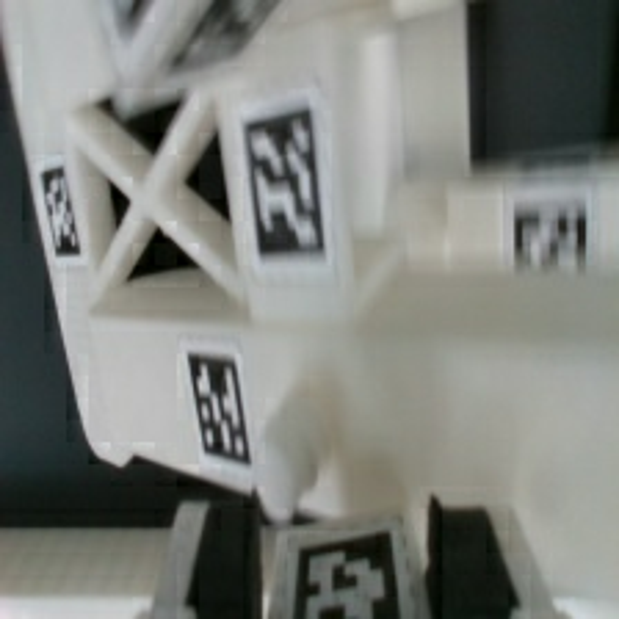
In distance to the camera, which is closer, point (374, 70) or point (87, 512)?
point (374, 70)

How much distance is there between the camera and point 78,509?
218 mm

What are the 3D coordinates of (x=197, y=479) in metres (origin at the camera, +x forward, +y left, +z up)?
(0.210, 0.056, -0.047)

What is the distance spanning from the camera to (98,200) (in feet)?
0.575

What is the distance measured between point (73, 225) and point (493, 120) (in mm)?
172

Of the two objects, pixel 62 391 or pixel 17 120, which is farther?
pixel 62 391

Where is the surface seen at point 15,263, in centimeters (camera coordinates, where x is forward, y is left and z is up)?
(19.6, 13.4, 1.0)

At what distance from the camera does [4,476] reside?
0.698ft

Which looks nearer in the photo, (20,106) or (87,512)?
(20,106)

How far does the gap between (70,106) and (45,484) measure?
109 mm

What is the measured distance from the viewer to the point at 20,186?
0.191 m

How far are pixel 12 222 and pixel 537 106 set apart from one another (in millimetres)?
230

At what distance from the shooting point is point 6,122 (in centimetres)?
18.6

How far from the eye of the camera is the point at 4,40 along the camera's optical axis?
17.7 cm

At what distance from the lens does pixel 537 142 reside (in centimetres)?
18.9

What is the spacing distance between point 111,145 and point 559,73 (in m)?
0.183

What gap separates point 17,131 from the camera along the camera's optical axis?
0.188m

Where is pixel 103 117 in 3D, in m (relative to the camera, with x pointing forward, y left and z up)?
(0.173, 0.083, 0.042)

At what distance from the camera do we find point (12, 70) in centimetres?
17.8

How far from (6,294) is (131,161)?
81 mm

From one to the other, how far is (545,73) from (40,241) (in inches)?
8.80
